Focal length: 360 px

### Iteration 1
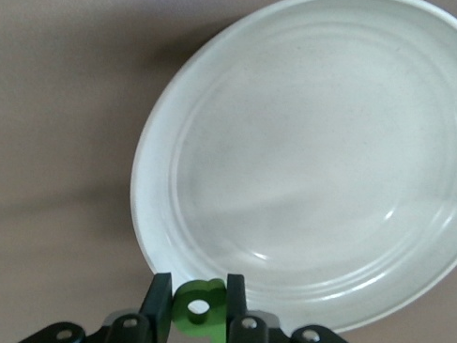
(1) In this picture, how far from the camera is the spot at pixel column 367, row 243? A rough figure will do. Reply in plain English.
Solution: 230 mm from the camera.
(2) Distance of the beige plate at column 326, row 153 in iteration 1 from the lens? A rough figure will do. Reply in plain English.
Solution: I'd say 201 mm.
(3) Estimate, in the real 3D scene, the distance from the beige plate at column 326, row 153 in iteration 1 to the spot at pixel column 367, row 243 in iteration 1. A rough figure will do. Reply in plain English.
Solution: Straight line: 71 mm.

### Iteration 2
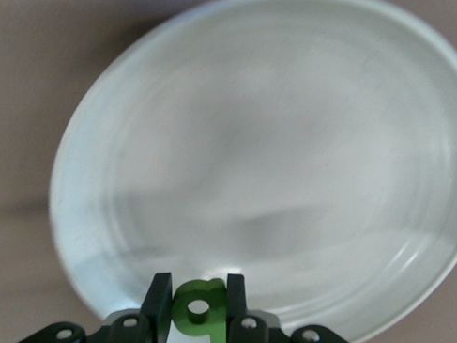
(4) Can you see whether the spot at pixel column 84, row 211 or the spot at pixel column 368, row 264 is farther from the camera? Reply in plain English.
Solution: The spot at pixel column 368, row 264 is farther.
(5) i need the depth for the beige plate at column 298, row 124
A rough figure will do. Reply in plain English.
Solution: The beige plate at column 298, row 124 sits about 169 mm away.

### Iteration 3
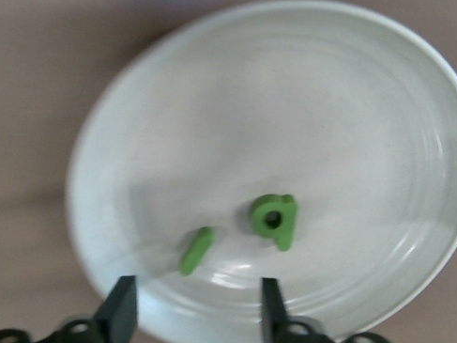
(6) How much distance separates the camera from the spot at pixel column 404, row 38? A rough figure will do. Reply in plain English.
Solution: Roughly 143 mm.
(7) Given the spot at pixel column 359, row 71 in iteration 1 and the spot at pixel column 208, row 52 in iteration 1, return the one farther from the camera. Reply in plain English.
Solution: The spot at pixel column 359, row 71 in iteration 1 lies farther out.
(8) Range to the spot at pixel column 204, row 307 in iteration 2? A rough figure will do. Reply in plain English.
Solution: Close to 157 mm.
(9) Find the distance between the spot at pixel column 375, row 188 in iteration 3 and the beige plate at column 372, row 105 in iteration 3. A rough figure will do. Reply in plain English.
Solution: Close to 48 mm.
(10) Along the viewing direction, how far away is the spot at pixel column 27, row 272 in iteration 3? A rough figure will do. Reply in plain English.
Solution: The camera is 212 mm from the spot at pixel column 27, row 272 in iteration 3.
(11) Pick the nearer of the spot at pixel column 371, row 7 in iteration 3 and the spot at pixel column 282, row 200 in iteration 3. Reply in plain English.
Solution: The spot at pixel column 371, row 7 in iteration 3 is the nearer one.
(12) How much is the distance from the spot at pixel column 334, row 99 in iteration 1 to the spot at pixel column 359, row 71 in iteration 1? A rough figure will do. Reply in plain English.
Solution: Somewhere around 18 mm.
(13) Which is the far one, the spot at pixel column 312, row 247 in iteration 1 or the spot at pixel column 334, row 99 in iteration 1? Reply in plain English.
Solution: I think the spot at pixel column 312, row 247 in iteration 1.
